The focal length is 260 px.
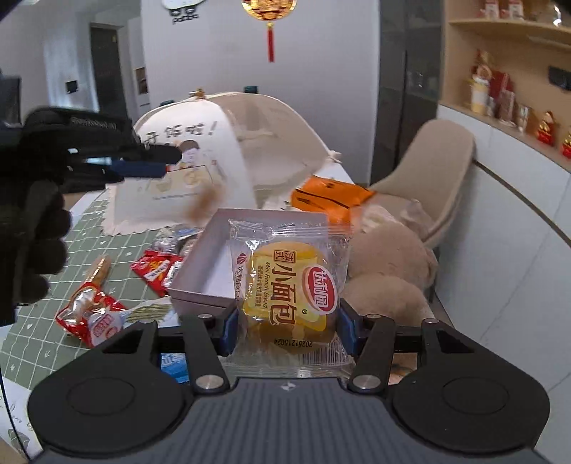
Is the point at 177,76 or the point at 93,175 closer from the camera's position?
the point at 93,175

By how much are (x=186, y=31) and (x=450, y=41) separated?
176.0 centimetres

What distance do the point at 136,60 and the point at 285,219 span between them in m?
4.393

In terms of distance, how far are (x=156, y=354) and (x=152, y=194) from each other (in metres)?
0.560

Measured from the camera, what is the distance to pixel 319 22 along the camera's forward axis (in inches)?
58.34

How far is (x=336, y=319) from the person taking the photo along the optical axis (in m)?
0.110

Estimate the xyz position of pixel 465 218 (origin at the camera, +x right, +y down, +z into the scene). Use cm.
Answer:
(82.3, -10.3, 104.2)

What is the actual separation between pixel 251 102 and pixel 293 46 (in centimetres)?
141.2

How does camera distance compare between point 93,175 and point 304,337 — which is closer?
point 304,337

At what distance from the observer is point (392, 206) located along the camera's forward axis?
1.249 m

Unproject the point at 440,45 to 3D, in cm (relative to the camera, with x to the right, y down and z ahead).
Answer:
(80.0, -102.5, 94.8)

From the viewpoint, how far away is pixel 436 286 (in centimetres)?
130.3

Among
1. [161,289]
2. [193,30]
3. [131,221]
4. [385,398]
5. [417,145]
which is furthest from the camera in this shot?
[193,30]

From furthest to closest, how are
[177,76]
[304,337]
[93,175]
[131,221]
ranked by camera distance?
[177,76] → [131,221] → [93,175] → [304,337]

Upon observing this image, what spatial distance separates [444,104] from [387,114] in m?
0.704

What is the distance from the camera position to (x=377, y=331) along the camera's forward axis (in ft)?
0.269

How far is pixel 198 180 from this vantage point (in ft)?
1.782

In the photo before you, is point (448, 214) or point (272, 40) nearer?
point (448, 214)

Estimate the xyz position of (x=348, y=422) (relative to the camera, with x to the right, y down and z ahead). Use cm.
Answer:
(1.2, 3.6, 4.3)

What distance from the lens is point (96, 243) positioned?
1.655ft

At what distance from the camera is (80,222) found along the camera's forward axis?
584mm

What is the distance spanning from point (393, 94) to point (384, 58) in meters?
0.325

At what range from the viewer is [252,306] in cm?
11.1
